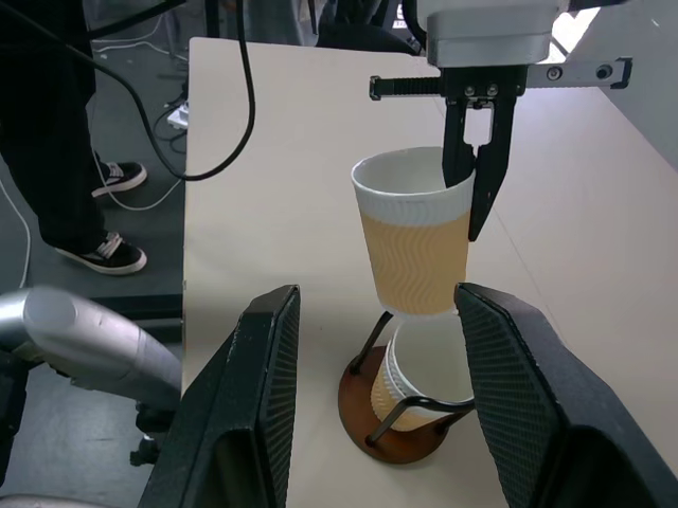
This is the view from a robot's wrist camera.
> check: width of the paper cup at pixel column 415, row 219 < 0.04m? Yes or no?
No
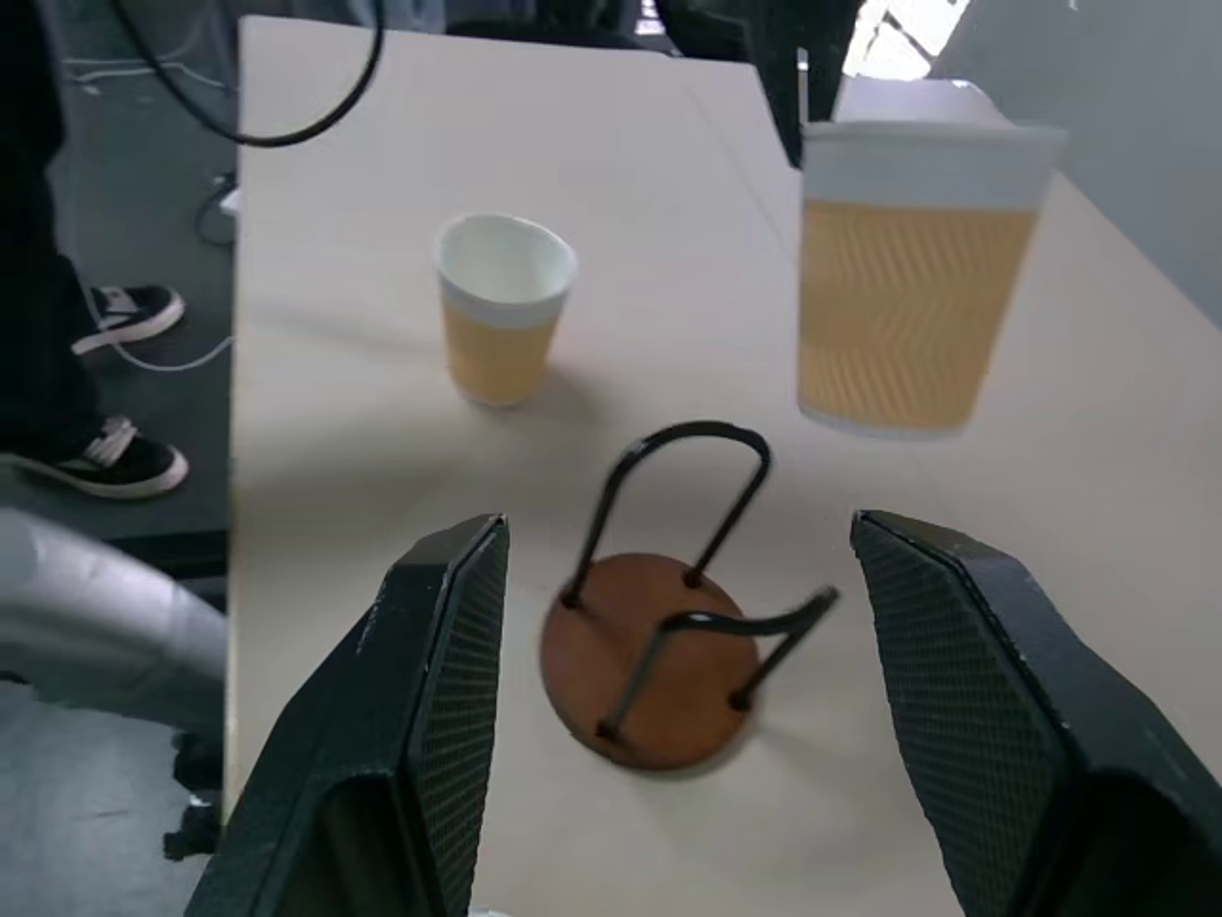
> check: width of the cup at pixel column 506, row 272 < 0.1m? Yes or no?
Yes
